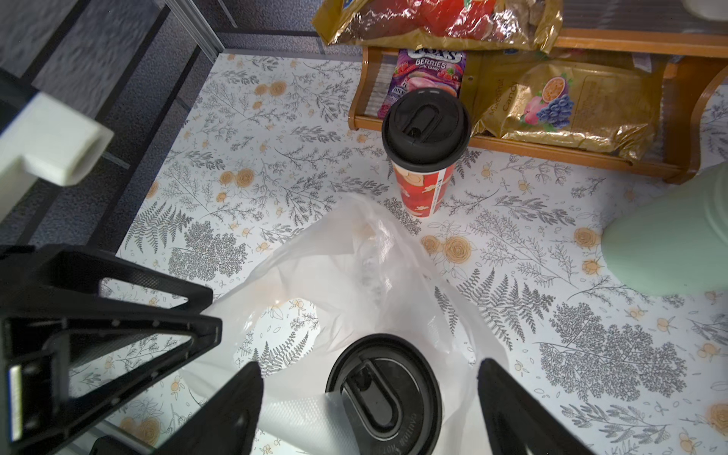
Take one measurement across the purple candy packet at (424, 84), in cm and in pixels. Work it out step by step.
Physical size ≈ 11.9 cm
Opposite edges: (391, 82), (459, 88)
Apparent size = √((459 − 391)² + (88 − 82)²) = 68 px
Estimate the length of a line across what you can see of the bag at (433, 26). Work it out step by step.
Physical size ≈ 25.3 cm
Opposite edges: (314, 26), (561, 26)
Apparent size = 561 − 314 = 247 px
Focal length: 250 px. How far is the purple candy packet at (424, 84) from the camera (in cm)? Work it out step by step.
Depth = focal length × physical size ÷ apparent size = 250 × 11.9 ÷ 68 = 43.8 cm
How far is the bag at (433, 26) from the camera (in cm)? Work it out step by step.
Depth = focal length × physical size ÷ apparent size = 250 × 25.3 ÷ 247 = 25.6 cm
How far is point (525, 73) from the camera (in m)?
0.374
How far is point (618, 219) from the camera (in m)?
0.345
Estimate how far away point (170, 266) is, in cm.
46.0
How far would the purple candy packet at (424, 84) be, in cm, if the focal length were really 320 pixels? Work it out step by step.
Depth = focal length × physical size ÷ apparent size = 320 × 11.9 ÷ 68 = 56.0 cm
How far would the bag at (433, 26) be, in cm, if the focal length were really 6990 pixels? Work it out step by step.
Depth = focal length × physical size ÷ apparent size = 6990 × 25.3 ÷ 247 = 716.0 cm
